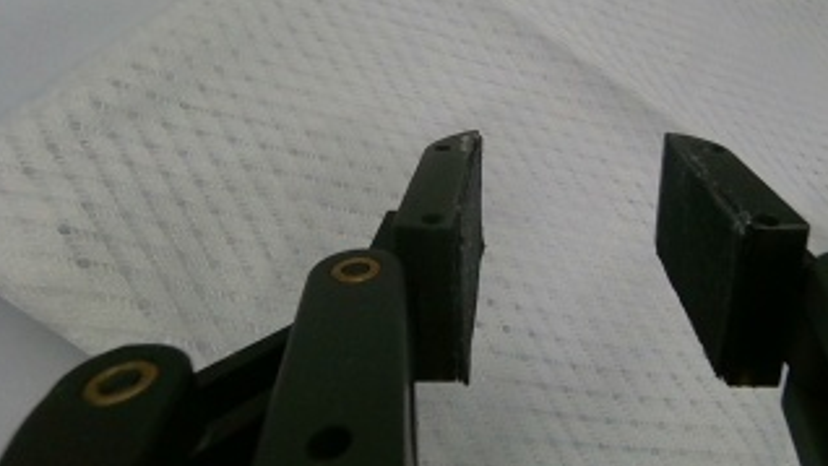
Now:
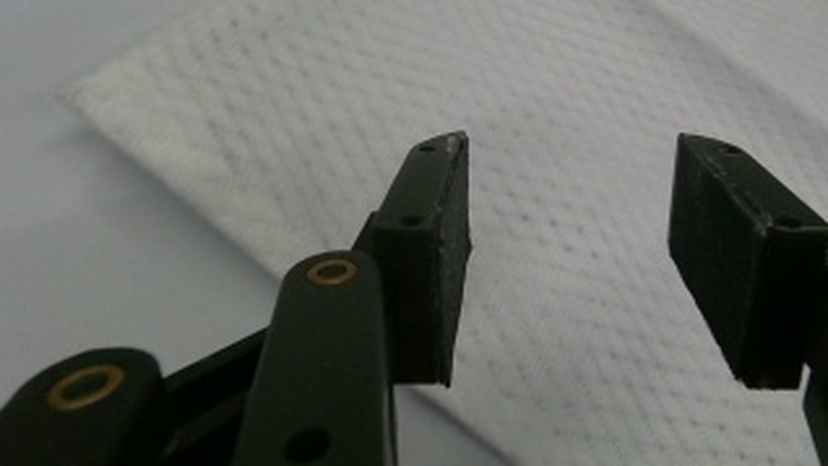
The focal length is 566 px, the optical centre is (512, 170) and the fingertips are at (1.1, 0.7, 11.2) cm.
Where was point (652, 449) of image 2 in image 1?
out of view
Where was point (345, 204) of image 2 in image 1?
[226, 298]
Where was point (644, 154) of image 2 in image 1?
[587, 182]
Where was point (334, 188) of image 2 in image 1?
[213, 283]
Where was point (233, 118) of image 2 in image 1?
[91, 216]
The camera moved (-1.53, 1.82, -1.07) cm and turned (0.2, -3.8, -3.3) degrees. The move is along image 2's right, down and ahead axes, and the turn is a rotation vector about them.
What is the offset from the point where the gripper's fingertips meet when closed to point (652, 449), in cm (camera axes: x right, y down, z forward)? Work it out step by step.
Same point in image 1: out of view, so can't triangulate
Depth by eye ≈ 13.6 cm
Right of the camera = (x - centre x) · depth / focal length = (652 - 512) · 13.6 / 566 = 3.4 cm
Down from the camera = (y - centre y) · depth / focal length = (449 - 170) · 13.6 / 566 = 6.7 cm
Offset = (right, down, depth) - fingertips = (3.4, 6.7, 13.6) - (1.1, 0.7, 11.2) = (2.3, 6.0, 2.4) cm
Between the fingers? no
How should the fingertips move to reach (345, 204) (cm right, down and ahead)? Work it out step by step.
Same point in image 1: (226, 298)
Lens distortion: small
Corrected for the turn = (226, 298) rotated by (-0.2, 3.8, 3.3) degrees = (265, 281)
Shift in x = 265 - 345 = -80 px
Pixels from centre = 265 - 512 = -247 px
Depth = (focal length · move right - pixels from centre · move ahead) / shift = (566 · (-1.53) - (-247) · (-1.07)) / (-80) = (-865.98 - 264.29) / (-80) = -1130.27 / (-80) = 14.1 cm
Right of the camera = (x - centre x) · depth / focal length = (345 - 512) · 14.1 / 566 = -4.2 cm
Down from the camera = (y - centre y) · depth / focal length = (204 - 170) · 14.1 / 566 = 0.8 cm
Offset = (right, down, depth) - fingertips = (-4.2, 0.8, 14.1) - (1.1, 0.7, 11.2) = (-5.3, 0.1, 2.9) cm
Between the fingers? no
